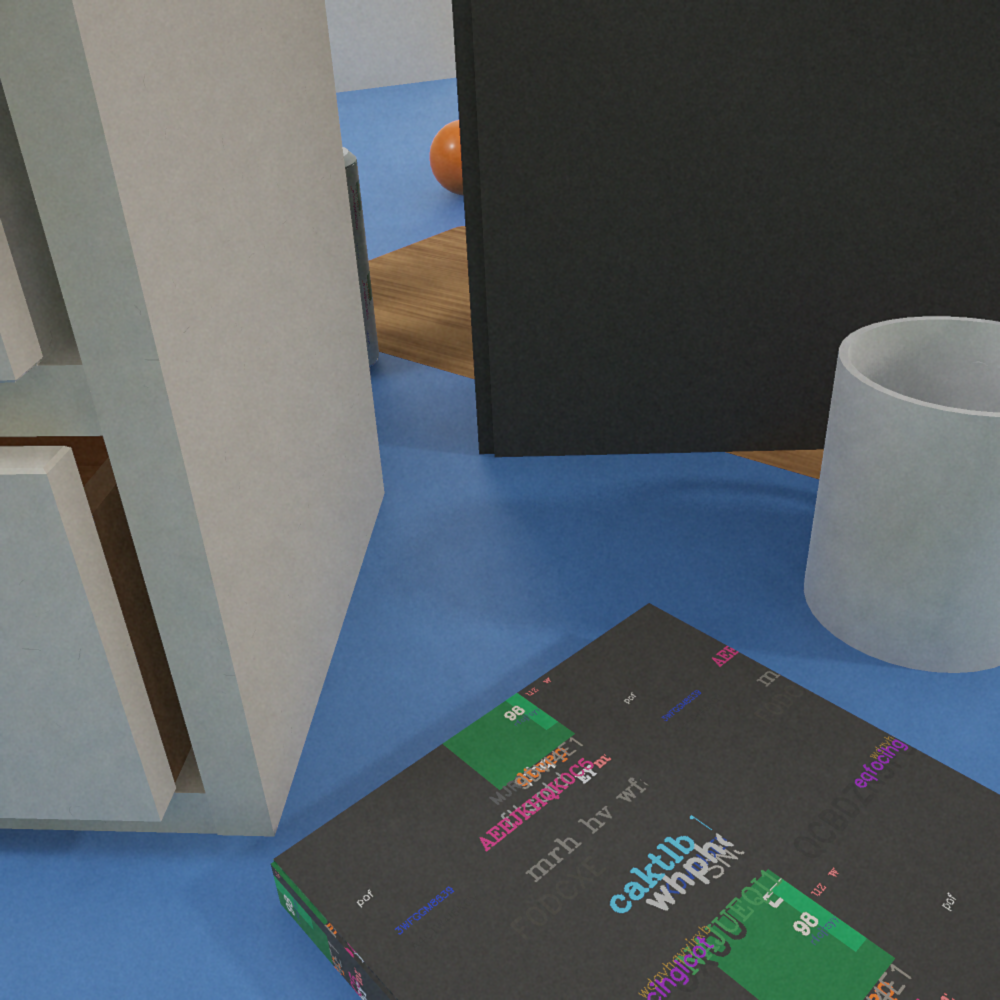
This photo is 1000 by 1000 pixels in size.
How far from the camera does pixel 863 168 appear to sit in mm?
400

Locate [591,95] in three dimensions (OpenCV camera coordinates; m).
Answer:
(0.037, -0.162, 0.388)

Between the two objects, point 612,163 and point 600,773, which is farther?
point 612,163

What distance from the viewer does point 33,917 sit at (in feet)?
0.87

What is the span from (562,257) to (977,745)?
25.0cm

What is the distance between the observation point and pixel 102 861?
28.0cm

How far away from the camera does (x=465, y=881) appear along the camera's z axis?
24.8cm

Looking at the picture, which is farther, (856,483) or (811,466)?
(811,466)

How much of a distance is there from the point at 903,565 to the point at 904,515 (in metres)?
0.02

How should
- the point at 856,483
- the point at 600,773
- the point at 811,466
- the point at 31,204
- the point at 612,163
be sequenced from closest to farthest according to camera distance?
the point at 31,204 → the point at 600,773 → the point at 856,483 → the point at 612,163 → the point at 811,466

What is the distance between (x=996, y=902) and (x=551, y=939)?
4.30 inches

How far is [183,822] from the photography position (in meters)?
0.28

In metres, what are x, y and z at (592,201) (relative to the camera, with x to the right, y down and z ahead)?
(0.039, -0.126, 0.410)

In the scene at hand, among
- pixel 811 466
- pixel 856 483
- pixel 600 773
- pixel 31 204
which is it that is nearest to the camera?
pixel 31 204

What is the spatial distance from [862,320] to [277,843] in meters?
0.33

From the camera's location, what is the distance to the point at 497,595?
0.38m

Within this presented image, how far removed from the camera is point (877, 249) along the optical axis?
417 millimetres

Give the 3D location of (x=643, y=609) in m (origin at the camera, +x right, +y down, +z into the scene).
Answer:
(0.050, 0.038, 0.340)

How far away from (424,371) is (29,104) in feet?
1.28

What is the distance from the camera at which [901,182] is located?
40.3cm

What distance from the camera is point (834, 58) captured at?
0.38 meters

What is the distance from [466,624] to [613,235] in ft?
0.59
